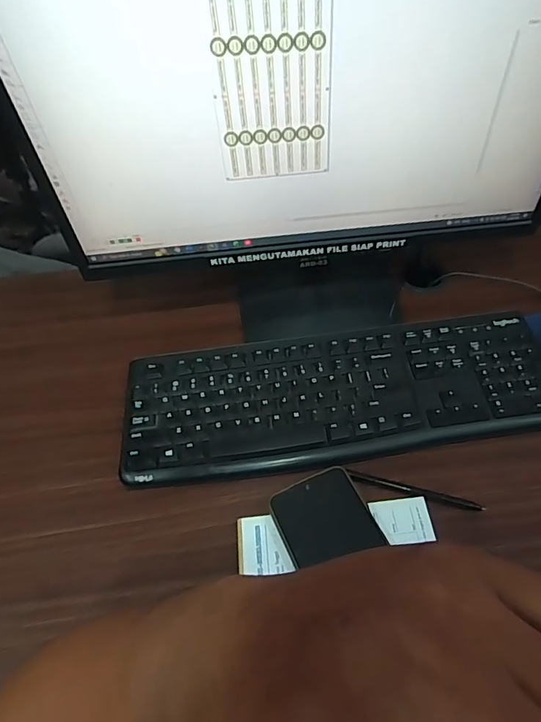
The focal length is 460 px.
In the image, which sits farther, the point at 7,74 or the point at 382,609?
the point at 7,74

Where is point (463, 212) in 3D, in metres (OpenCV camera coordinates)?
(0.207, -0.156, 0.483)

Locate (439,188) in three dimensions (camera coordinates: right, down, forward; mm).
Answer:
(176, -176, 474)

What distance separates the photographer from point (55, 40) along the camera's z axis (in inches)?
14.22

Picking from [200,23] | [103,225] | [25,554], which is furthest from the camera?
[103,225]

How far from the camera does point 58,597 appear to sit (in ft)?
1.255

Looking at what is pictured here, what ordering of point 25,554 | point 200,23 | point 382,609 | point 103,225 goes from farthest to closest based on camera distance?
point 103,225, point 25,554, point 200,23, point 382,609

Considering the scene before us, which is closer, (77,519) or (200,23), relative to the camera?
(200,23)

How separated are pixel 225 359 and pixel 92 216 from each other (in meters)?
0.185

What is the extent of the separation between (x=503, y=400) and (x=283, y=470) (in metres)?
0.228

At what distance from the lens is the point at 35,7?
34.6 cm

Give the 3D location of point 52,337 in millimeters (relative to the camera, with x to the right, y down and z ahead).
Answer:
(-261, -25, 583)

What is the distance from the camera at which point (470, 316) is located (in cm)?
50.7

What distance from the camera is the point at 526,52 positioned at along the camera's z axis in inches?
15.01

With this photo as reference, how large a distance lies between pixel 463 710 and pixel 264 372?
41.3cm

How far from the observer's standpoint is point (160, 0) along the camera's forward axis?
34.8cm

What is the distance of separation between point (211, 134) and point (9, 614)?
434mm

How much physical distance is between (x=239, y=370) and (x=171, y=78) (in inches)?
10.07

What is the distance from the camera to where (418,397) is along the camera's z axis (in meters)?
0.448

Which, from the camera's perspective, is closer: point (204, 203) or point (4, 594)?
point (4, 594)

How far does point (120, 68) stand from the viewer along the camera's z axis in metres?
0.377

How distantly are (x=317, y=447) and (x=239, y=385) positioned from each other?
0.105 meters

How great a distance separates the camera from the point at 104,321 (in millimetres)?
595
